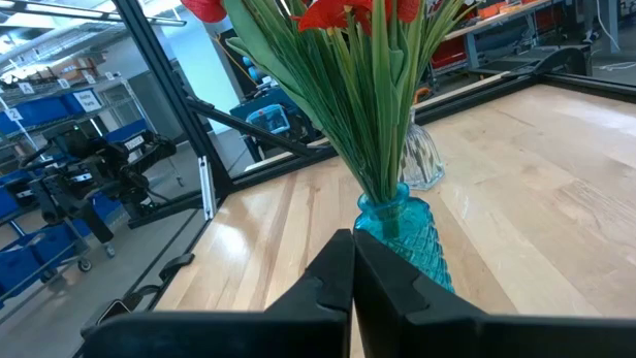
- How far off is the surface at <377, 171> from the surface at <7, 243>? Reply in plain English.
- Just about 14.1ft.
- Does the camera see the surface at <554, 159> at a greater distance than the surface at <176, 39>?
- No.
- Need depth of the surface at <377, 171> from the camera. Reply in plain English.
- Roughly 0.7ft.
